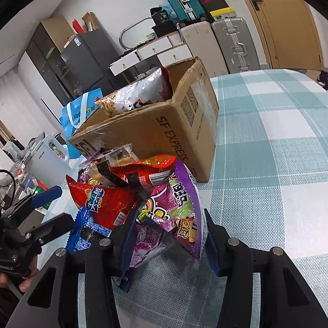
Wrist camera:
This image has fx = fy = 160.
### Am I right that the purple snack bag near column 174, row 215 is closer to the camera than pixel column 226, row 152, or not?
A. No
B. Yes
B

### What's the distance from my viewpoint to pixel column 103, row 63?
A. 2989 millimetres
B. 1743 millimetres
B

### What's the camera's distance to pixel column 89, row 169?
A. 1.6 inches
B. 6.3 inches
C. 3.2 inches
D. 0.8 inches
B

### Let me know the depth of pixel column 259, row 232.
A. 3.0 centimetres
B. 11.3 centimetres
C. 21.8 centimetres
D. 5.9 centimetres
B

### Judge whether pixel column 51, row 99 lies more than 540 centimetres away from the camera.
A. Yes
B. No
B

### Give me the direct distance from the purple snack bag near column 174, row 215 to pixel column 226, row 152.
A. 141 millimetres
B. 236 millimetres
A

